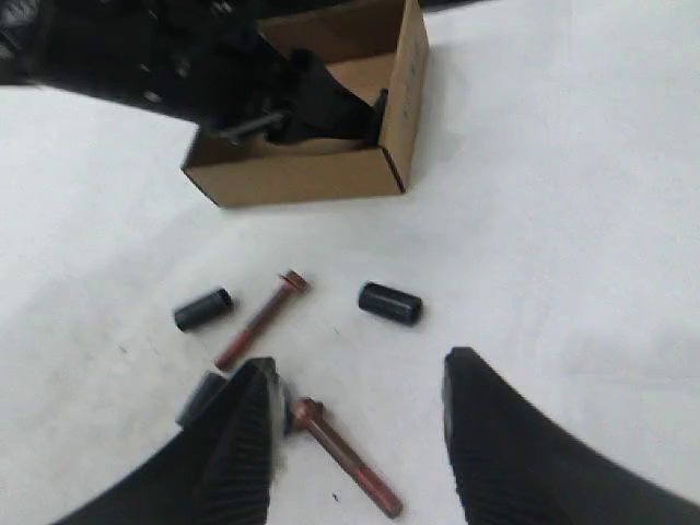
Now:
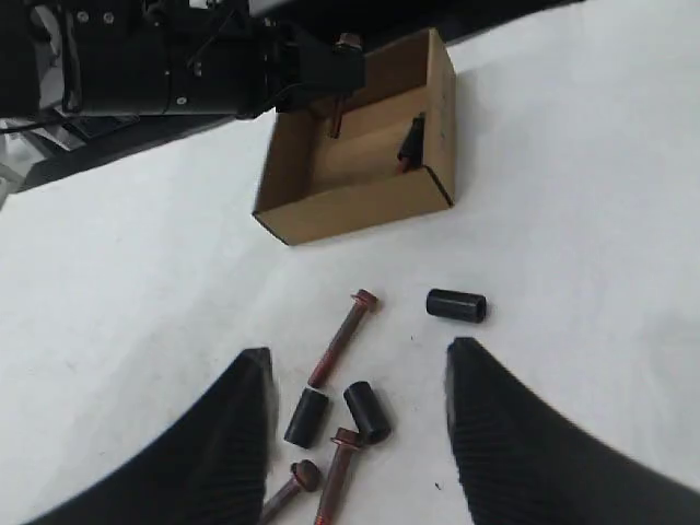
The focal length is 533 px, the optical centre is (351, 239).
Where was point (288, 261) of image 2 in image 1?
[215, 225]
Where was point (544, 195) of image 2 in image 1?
[501, 196]
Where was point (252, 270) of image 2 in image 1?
[175, 229]
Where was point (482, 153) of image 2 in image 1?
[444, 140]
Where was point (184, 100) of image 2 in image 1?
moved
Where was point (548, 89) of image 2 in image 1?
[524, 80]
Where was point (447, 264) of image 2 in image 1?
[388, 255]
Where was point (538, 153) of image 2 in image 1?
[502, 150]
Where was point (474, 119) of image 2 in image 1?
[441, 100]
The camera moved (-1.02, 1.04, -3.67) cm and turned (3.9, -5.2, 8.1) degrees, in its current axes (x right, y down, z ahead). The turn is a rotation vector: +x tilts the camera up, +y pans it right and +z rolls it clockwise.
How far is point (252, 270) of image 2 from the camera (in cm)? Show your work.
Match in image 1: (175, 229)
Lens distortion: small
Without the rotation = (175, 229) rotated by (-3.9, 5.2, -8.1) degrees = (230, 286)
Disparity in x = 230 − 252 = -22 px
Pixels from centre = 230 − 351 = -121 px
Depth = (focal length × move right − pixels from centre × move ahead) / disparity = (533 × (-1.02) − (-121) × (-3.67)) / (-22) = (-543.66 − 444.07) / (-22) = -987.73 / (-22) = 44.9 cm
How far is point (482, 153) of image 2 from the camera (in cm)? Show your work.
Match in image 1: (444, 140)
Lens distortion: small
Without the rotation = (444, 140) rotated by (-3.9, 5.2, -8.1) degrees = (481, 160)
Disparity in y = 160 − 153 = 7 px, too small to triangulate
Depth by eye ≈ 39.1 cm
